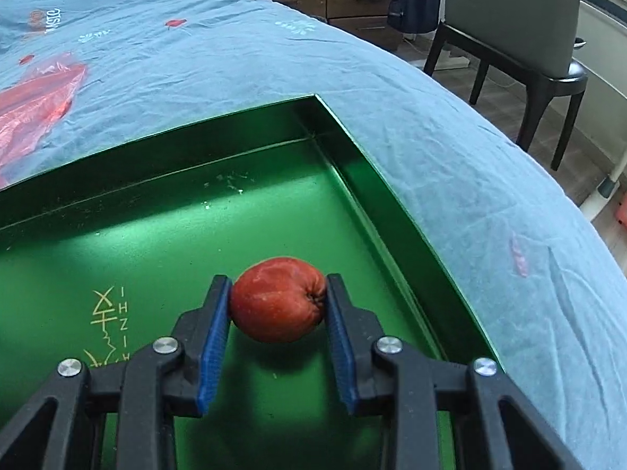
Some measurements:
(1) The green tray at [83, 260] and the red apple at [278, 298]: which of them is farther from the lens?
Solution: green tray
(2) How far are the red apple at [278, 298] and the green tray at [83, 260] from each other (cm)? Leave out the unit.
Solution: 13.0
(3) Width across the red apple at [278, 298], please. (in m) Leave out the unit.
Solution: 0.032
